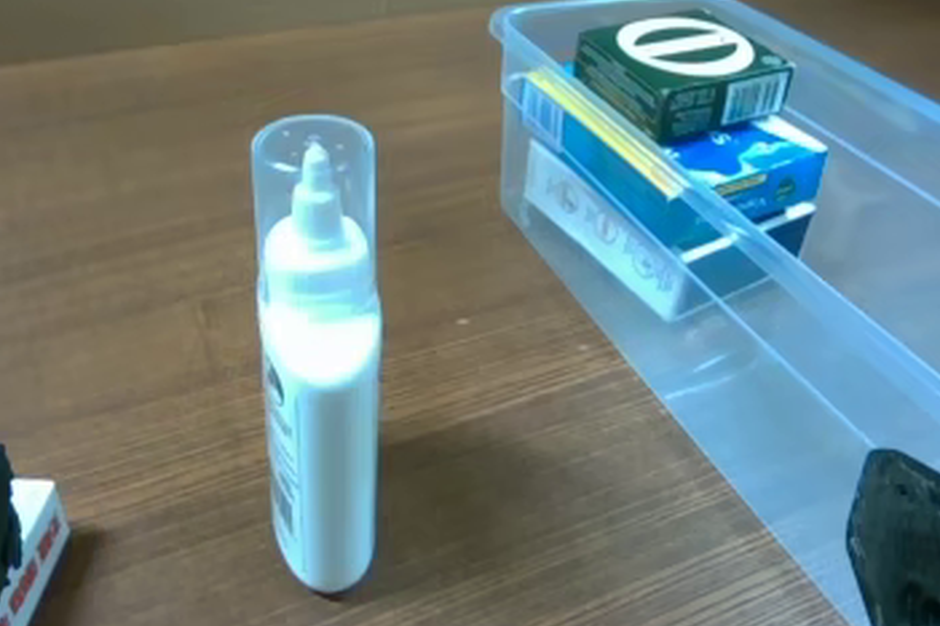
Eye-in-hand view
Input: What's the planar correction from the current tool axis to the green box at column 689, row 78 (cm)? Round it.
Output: Move 10 cm to the right and 4 cm down.
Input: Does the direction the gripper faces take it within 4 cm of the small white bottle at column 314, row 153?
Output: yes
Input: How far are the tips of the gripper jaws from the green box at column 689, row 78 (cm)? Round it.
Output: It's 27 cm.
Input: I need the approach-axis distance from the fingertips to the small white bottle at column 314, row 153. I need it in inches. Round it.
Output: Something like 5 in.
